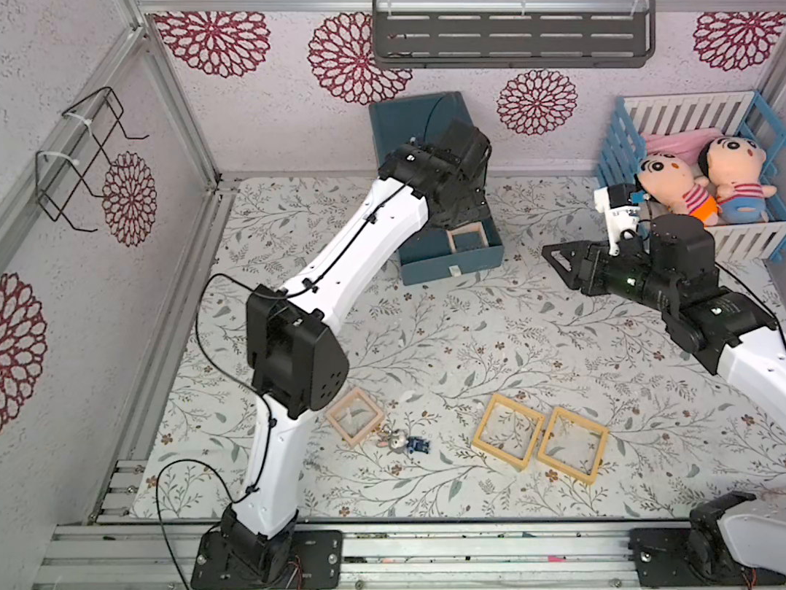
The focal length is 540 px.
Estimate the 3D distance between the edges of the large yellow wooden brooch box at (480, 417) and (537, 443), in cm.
9.7
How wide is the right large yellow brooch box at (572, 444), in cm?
9.5
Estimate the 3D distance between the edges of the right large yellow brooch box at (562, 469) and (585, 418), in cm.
8.7
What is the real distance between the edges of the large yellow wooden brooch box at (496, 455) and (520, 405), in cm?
8.9
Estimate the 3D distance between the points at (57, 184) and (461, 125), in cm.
55.9
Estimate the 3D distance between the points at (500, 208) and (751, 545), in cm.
73.2
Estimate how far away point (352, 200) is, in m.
1.200
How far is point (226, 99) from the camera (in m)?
1.125
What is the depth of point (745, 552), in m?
0.616
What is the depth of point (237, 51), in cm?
104.5
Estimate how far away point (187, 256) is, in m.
1.161
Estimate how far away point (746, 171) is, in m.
1.038
